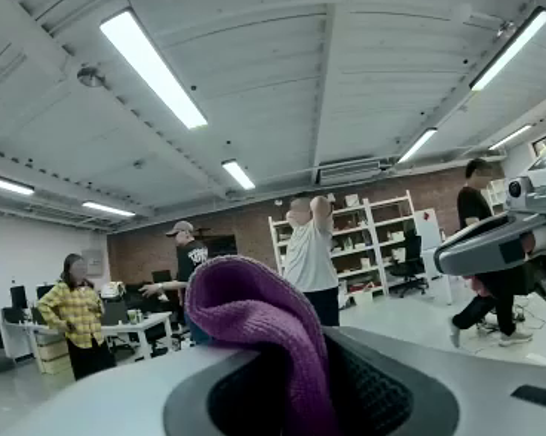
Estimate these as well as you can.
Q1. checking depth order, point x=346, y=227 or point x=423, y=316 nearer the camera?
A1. point x=423, y=316

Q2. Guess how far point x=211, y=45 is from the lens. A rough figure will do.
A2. roughly 1.5 m

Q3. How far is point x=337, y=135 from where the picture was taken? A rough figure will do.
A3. roughly 3.3 m

